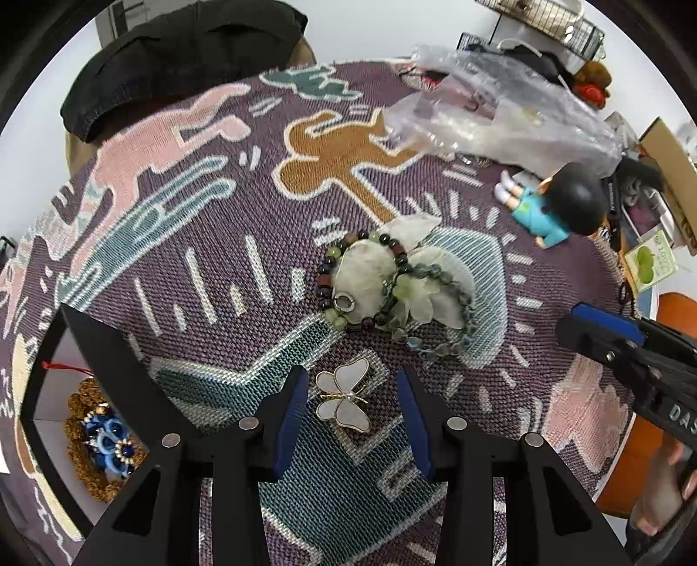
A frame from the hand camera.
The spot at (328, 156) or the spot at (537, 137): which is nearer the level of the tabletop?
spot at (328, 156)
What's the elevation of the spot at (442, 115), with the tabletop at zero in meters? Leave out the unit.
0.028
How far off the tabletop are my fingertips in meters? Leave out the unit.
0.018
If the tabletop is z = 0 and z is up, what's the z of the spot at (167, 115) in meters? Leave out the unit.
0.024
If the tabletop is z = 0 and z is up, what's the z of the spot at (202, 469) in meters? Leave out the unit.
0.075
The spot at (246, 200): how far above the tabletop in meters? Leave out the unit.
0.000
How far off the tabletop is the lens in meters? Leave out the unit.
0.152
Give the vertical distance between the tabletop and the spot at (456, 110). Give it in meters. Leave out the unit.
0.035
